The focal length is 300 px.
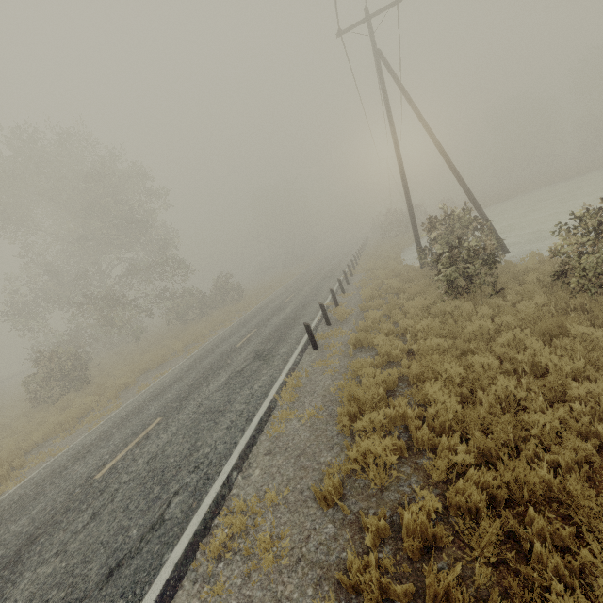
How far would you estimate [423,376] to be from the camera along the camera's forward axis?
675cm

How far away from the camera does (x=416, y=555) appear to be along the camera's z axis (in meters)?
3.34

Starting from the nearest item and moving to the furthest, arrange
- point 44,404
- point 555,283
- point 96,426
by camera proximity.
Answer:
1. point 555,283
2. point 96,426
3. point 44,404

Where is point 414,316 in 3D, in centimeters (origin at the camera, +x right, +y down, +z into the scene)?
(376, 49, 1008)

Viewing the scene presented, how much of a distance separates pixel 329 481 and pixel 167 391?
29.2 feet

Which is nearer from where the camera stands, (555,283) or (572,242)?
(572,242)

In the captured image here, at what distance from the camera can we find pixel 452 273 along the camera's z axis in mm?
9414

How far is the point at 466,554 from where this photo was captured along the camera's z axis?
10.9ft

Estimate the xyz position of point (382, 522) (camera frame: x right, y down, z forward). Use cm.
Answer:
(97, 266, 363)

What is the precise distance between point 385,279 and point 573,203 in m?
16.5

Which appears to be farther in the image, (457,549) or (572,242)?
(572,242)

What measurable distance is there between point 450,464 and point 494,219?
29.6m

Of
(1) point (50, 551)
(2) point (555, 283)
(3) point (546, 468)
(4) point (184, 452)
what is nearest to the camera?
(3) point (546, 468)

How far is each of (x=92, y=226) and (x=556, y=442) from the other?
27742 millimetres

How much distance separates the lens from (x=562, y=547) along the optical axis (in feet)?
10.3

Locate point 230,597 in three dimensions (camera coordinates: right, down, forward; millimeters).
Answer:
(-866, 3607, 3670)

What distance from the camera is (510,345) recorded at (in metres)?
6.32

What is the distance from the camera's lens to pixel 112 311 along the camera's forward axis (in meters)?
20.9

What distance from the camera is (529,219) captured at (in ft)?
71.2

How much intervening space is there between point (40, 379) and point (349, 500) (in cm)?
1880

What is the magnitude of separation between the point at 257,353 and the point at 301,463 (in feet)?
21.8

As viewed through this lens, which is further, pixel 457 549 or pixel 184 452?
pixel 184 452

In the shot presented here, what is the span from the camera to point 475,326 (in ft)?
23.9
